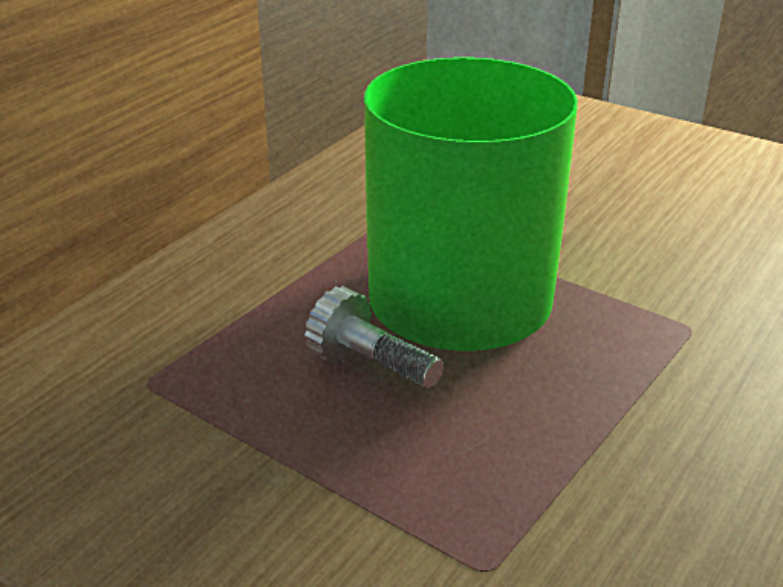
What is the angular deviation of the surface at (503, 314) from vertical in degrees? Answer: 1°
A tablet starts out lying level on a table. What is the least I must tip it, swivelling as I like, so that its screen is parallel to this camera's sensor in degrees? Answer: 56°
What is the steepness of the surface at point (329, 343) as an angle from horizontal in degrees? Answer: 89°
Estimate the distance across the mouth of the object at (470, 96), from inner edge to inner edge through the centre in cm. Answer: 12.9 centimeters
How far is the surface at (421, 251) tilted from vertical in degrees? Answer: 1°
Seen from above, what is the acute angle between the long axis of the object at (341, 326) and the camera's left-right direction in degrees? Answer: 40°
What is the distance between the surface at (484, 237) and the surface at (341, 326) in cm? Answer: 10.5 centimeters
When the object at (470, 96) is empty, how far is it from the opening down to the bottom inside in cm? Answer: 14.9 centimeters
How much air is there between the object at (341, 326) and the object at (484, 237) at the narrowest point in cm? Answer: 1.8 centimeters
